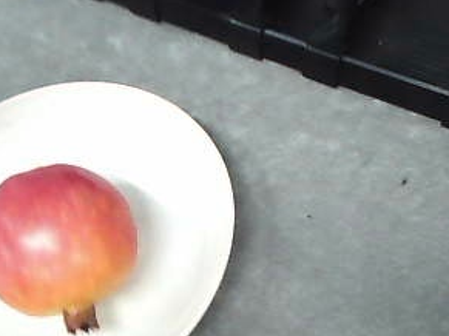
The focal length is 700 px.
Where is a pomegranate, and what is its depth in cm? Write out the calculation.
Position in the image: (56, 233)
Opposite edges: (20, 311), (90, 172)
Size in the image = √((90 - 20)² + (311 - 172)²) = 156 px
Real size ≈ 7.6 cm
Distance from the camera = focal length × real size / size in the image = 700 × 7.6 / 156 = 34.1 cm
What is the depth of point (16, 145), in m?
0.428
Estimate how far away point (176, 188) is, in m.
0.402
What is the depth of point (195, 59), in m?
0.453
